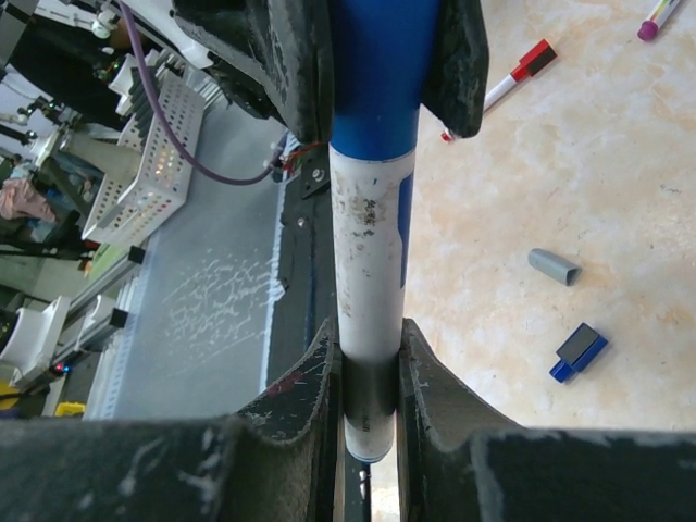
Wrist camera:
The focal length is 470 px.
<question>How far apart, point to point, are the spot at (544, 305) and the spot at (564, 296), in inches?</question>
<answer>0.5 in</answer>
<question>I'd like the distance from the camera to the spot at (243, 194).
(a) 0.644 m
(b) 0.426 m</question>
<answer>a</answer>
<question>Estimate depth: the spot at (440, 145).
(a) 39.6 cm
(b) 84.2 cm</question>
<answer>a</answer>
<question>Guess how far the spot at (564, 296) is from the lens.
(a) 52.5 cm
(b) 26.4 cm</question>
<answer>b</answer>
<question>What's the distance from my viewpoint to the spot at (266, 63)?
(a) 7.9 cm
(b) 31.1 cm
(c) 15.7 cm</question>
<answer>a</answer>
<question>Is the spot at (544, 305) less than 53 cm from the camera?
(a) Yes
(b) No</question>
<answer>a</answer>
